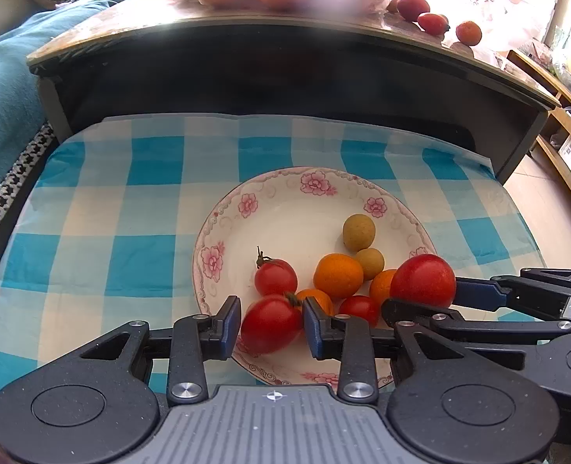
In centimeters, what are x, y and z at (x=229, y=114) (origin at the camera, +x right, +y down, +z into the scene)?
(-5.5, -11.8, 27.2)

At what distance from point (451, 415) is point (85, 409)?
0.269ft

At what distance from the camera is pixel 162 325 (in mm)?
185

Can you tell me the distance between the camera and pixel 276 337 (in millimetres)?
139

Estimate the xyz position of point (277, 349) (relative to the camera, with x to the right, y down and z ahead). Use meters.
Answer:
(-0.004, 0.061, 0.143)

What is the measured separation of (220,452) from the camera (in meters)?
0.042

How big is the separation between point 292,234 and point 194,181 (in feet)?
0.354

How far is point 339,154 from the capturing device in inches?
11.98

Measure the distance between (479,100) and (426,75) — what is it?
9.2cm

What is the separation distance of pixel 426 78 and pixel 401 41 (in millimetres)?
69

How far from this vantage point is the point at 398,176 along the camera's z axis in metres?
0.299

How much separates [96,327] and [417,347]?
0.669 feet

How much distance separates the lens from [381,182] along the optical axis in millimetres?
291

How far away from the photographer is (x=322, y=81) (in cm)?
25.3

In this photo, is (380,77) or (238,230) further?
(380,77)

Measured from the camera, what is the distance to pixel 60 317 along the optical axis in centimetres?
16.6

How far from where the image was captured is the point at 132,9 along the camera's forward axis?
0.758 ft

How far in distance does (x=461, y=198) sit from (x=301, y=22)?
25.0 cm

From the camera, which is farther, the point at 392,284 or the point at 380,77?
the point at 380,77

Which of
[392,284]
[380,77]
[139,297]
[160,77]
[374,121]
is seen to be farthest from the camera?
[374,121]

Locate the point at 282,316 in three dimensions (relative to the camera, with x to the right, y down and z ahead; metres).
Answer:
(-0.001, 0.042, 0.140)

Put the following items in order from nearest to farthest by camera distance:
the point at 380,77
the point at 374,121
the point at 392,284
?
the point at 392,284 < the point at 380,77 < the point at 374,121

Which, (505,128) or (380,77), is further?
(505,128)
